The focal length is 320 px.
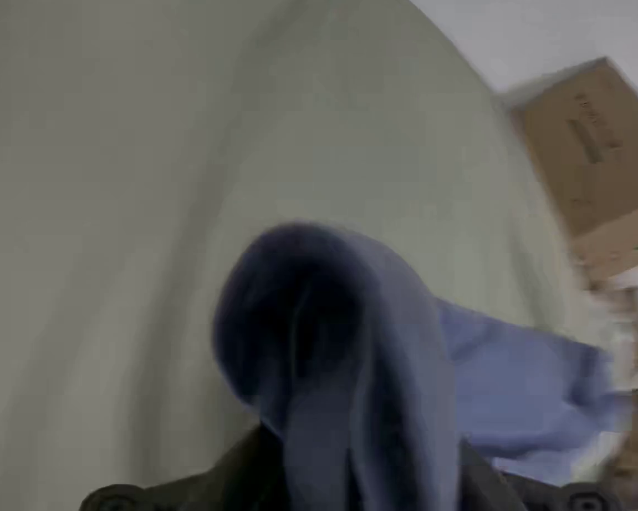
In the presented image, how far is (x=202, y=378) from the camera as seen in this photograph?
103 mm

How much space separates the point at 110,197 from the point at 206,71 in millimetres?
89

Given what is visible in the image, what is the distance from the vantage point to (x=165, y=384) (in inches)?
3.77

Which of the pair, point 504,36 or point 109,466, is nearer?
point 109,466

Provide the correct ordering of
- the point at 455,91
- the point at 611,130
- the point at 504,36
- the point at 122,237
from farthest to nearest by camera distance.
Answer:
the point at 504,36 → the point at 611,130 → the point at 455,91 → the point at 122,237

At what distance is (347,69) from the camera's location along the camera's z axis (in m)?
0.222

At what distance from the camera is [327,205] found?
0.162 m

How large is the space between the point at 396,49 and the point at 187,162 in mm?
298

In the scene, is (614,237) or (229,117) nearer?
(229,117)

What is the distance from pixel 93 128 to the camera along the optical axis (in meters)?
0.106

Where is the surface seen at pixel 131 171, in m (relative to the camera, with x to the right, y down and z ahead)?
(-0.076, -0.034, 0.112)

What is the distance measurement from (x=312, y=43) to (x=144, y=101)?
149 mm

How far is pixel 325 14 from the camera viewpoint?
243 millimetres

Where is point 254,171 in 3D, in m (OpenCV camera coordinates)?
(-0.031, -0.039, 0.143)

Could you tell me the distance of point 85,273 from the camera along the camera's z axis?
0.092 metres

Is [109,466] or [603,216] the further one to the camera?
[603,216]

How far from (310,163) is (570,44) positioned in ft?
4.029

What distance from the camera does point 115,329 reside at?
93 mm

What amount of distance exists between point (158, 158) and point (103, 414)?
100 millimetres

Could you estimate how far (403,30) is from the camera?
0.355m

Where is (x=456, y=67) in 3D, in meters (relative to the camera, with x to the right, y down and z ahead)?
(0.236, -0.335, 0.458)

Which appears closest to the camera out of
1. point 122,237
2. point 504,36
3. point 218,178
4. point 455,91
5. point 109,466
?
point 109,466

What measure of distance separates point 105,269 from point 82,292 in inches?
0.46
